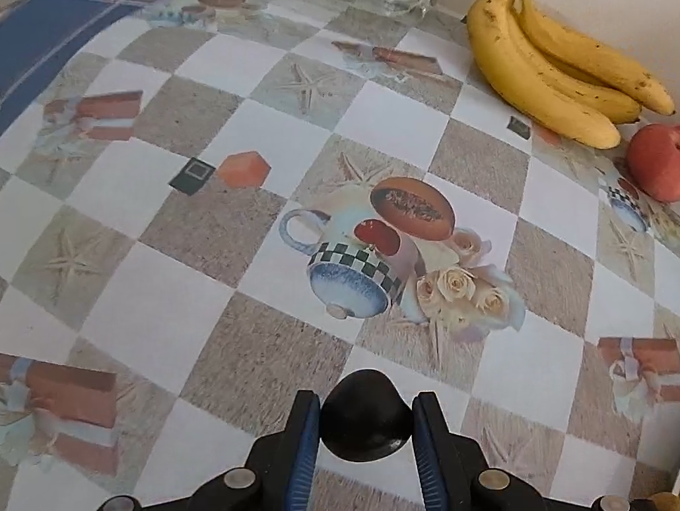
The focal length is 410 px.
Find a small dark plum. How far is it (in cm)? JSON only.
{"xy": [364, 421], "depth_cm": 11.1}
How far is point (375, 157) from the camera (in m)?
0.246
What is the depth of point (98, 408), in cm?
16.2
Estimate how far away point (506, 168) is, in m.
0.262
